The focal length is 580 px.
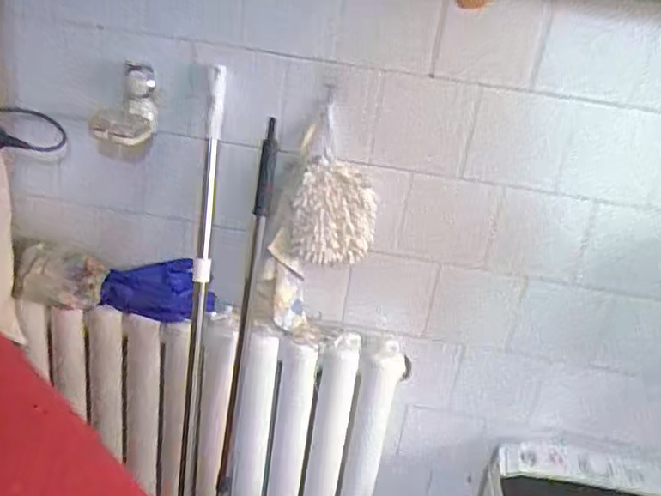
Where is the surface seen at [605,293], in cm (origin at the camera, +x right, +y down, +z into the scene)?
(47.4, 7.8, 100.4)

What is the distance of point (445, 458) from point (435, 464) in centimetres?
2.3

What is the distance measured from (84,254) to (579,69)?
82.5 centimetres

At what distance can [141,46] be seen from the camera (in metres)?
0.851

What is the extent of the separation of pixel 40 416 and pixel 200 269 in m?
0.678

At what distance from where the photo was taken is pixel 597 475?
1037mm

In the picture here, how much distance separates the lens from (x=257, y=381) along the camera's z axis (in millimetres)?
1038

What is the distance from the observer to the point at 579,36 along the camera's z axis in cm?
80.7

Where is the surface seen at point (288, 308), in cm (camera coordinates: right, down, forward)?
(-6.9, 10.0, 96.6)

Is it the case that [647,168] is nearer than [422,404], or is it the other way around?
[647,168]

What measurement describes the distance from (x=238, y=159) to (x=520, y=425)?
695mm

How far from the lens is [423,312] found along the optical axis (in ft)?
3.336

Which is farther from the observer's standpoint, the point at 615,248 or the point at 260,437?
the point at 260,437

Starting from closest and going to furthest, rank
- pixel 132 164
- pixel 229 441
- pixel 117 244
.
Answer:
pixel 132 164 < pixel 117 244 < pixel 229 441

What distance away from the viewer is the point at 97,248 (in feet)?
3.299

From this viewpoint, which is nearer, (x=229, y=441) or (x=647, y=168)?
(x=647, y=168)

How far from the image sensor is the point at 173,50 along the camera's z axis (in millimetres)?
811

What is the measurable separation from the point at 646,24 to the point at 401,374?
0.623 metres

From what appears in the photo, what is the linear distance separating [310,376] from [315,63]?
501mm

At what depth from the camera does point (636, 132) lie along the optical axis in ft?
2.895

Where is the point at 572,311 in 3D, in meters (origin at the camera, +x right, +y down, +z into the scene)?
(0.420, 0.111, 1.014)

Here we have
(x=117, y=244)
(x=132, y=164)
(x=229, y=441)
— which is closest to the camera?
(x=132, y=164)

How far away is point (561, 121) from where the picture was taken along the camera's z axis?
87.8 centimetres
